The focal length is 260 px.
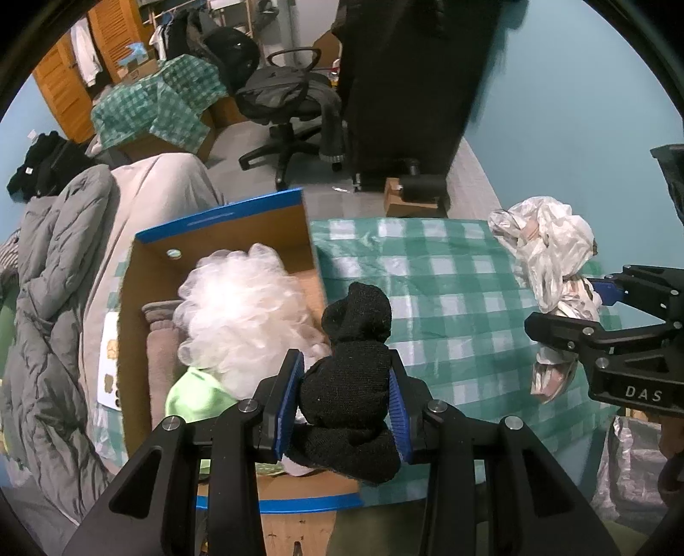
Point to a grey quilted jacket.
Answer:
[47, 300]

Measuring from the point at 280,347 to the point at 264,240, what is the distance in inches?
6.71

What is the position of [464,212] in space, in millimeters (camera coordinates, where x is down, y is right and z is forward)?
(-336, 554, 1051)

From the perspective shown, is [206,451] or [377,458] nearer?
[206,451]

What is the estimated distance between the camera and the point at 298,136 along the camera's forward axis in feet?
4.358

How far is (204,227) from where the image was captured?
0.911 ft

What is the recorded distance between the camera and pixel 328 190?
1312 millimetres

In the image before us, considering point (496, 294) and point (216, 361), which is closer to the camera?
point (216, 361)

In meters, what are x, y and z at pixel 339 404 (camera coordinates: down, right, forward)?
(0.043, 0.000, 0.091)

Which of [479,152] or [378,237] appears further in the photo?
[479,152]

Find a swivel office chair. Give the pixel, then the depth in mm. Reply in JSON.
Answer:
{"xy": [291, 107], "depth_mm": 888}

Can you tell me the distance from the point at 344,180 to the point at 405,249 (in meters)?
1.111

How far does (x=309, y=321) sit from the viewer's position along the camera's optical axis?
24.5 cm

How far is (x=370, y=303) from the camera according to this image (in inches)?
4.71

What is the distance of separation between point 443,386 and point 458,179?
3.467 feet

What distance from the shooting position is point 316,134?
1465 mm

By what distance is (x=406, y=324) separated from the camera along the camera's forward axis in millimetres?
325

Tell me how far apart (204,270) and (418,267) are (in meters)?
0.270

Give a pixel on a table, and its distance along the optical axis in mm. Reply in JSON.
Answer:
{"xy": [449, 274], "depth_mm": 352}

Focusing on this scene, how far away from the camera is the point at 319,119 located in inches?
57.60
